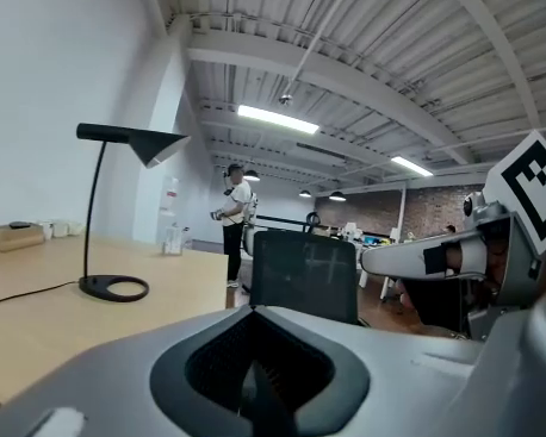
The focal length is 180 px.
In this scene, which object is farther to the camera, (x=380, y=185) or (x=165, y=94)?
(x=380, y=185)

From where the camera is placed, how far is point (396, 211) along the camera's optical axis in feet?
15.55

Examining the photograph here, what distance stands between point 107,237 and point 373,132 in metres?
4.31

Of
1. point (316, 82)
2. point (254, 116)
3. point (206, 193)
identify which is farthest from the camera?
point (206, 193)

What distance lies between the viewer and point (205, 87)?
7.943 ft

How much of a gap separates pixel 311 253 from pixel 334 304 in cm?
24.3

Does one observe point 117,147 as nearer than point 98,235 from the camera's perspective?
No

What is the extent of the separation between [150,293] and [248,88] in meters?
3.06

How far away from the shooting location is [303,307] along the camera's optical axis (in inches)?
27.44

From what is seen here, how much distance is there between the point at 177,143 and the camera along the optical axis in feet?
1.35

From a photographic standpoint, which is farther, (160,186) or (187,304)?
(160,186)

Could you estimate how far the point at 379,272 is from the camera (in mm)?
153

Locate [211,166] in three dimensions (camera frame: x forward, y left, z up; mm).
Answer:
(5073, 1814, 1592)

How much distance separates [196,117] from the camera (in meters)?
2.80

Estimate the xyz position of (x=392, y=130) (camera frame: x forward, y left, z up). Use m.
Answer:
(2.988, -2.314, 1.662)

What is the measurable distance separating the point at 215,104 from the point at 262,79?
115.3 cm

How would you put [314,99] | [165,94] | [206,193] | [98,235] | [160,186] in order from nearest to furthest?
1. [98,235]
2. [165,94]
3. [160,186]
4. [314,99]
5. [206,193]

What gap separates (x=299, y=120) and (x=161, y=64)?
1805mm

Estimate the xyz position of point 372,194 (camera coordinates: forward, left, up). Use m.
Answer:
(5.477, -3.185, 0.758)

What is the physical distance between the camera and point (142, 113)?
1.09 metres

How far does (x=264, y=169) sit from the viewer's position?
5.03 metres

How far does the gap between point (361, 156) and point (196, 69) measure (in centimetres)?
383.0

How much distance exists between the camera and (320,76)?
168.2 centimetres
